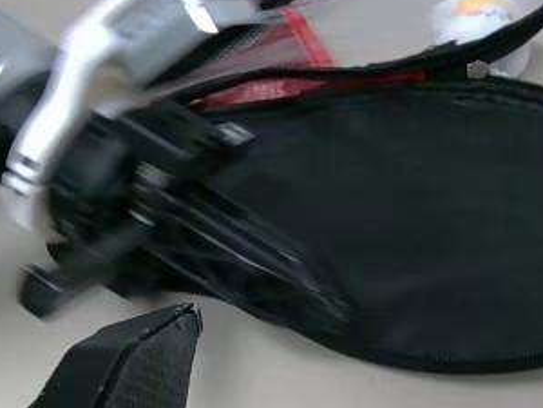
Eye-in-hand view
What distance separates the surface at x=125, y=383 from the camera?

Estimated at 7.7 cm.

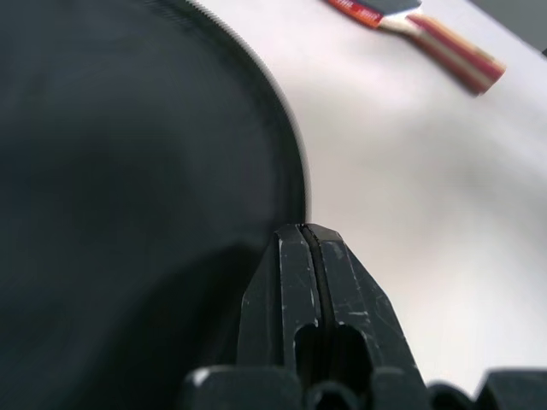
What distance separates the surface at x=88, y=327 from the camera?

Estimated at 9.2 cm.

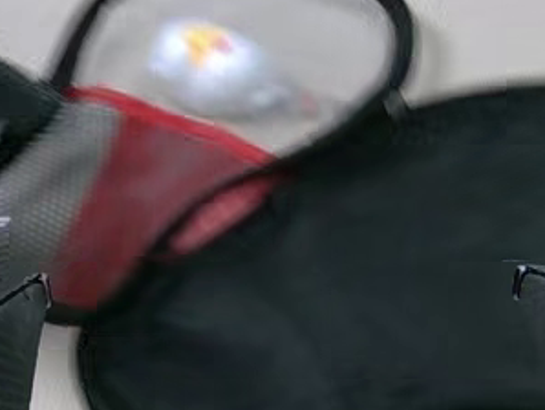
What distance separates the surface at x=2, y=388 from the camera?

Estimated at 8.2 cm.

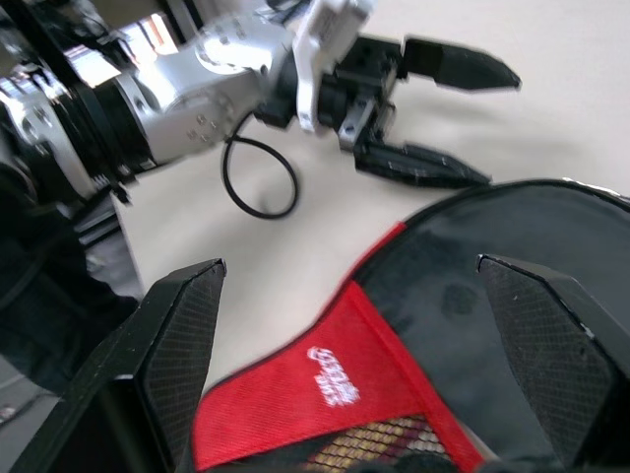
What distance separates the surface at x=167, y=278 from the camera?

Estimated at 8.3 cm.

